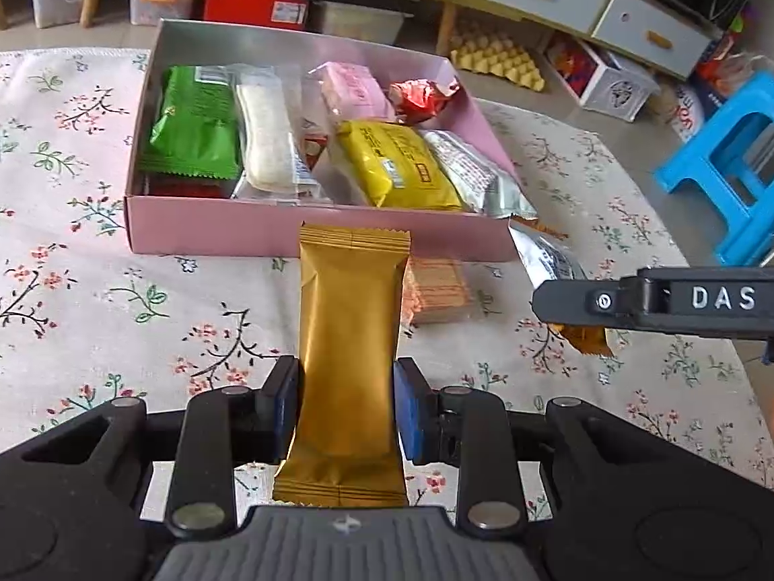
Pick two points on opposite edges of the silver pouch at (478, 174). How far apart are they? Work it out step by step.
Physical size ~ 2.9 cm
Edge pixels: (455, 189), (494, 164)
Size in pixels = sqrt((494 - 455)**2 + (189 - 164)**2) = 46 px
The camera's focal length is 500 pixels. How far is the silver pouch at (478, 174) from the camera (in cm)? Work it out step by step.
Depth = focal length * physical size / size in pixels = 500 * 2.9 / 46 = 31.5 cm
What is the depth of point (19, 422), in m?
0.181
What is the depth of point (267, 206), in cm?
24.5
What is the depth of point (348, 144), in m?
0.315
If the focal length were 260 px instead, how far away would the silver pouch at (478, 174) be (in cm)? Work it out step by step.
Depth = focal length * physical size / size in pixels = 260 * 2.9 / 46 = 16.4 cm
